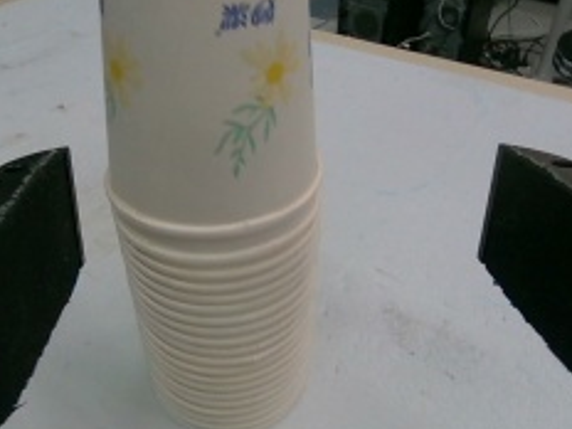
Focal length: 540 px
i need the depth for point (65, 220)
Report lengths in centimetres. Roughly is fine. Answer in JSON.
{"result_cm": 10}

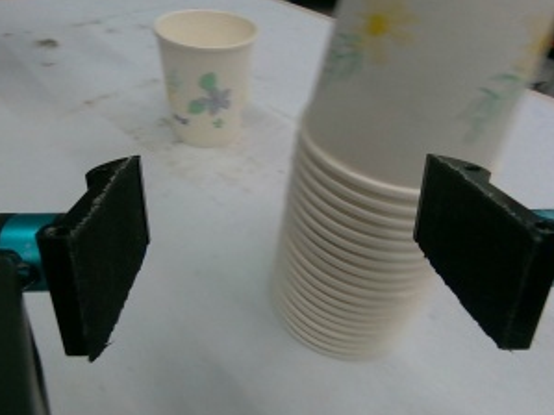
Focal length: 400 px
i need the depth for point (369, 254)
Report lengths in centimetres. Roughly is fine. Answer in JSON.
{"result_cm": 14}

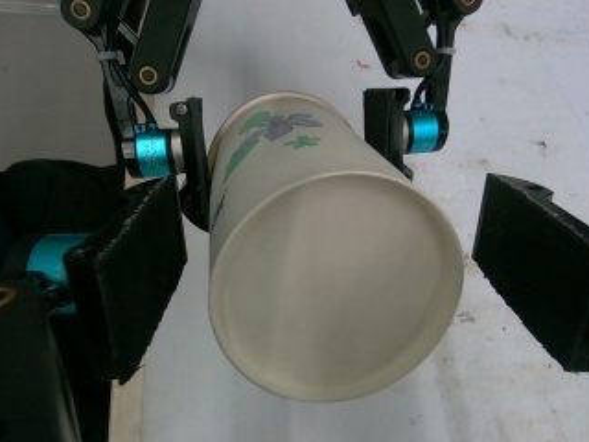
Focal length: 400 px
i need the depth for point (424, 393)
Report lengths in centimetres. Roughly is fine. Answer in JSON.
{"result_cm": 19}

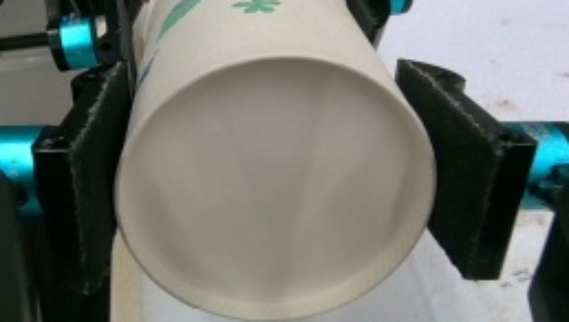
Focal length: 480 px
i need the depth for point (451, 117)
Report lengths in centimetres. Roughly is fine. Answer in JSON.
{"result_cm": 9}

